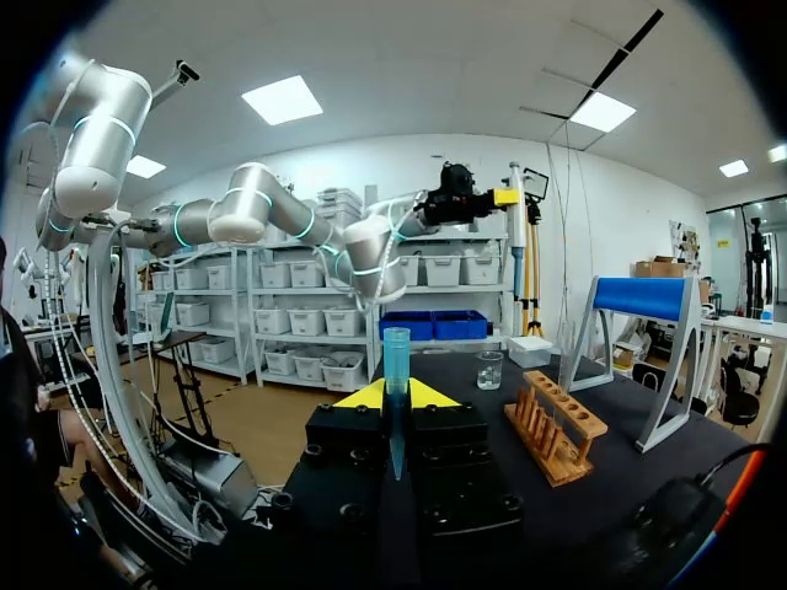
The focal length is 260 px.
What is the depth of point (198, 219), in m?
0.470
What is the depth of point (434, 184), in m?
2.524
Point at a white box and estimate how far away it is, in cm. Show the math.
Pixel: (440, 267)
Endpoints: (427, 271), (459, 271)
Apparent size = 459 - 427 = 32 px
Physical size: about 24.4 cm
Depth = focal length * physical size / apparent size = 260 * 24.4 / 32 = 198.2 cm
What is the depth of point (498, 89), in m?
1.636
